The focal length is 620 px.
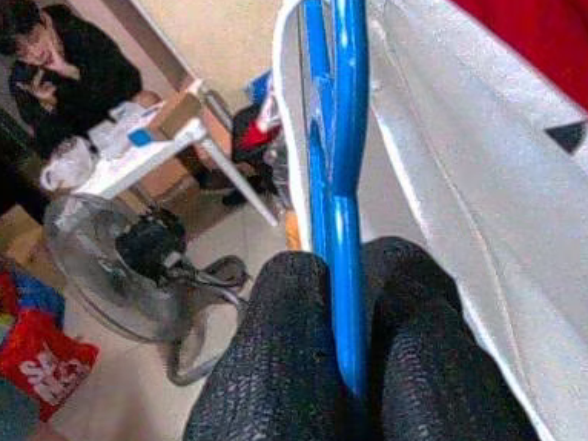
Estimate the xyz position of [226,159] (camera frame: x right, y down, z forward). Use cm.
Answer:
(-16.8, -15.4, 152.9)

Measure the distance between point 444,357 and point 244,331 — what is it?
0.02 meters

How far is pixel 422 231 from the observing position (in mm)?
162

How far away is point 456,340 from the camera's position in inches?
2.79

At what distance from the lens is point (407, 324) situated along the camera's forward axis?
0.07 m

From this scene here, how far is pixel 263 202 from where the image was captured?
62.40 inches

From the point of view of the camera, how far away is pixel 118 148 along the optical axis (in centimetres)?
165.2

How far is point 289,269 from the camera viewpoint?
8.2 centimetres

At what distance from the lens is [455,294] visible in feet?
0.29

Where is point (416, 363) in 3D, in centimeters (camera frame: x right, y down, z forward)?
(1.3, 1.6, 6.8)

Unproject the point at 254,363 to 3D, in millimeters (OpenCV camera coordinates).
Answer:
(-4, 15, 66)

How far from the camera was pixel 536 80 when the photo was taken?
240mm

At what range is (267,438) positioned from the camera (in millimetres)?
59

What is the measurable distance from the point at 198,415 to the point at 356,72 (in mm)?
44
